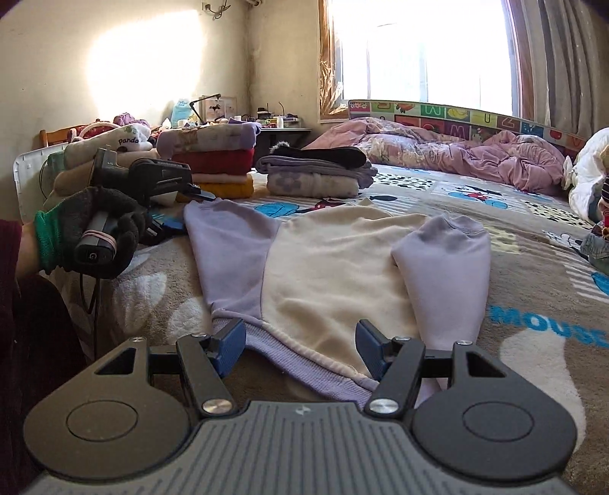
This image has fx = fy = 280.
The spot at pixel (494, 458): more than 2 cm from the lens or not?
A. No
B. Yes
B
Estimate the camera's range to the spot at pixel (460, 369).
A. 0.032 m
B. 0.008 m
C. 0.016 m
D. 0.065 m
D
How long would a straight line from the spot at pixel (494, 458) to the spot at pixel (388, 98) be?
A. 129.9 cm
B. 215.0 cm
B
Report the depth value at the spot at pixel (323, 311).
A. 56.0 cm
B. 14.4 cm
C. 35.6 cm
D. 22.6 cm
D
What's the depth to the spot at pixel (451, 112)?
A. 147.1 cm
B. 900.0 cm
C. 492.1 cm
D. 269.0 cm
A
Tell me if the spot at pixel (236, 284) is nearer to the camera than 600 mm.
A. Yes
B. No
A
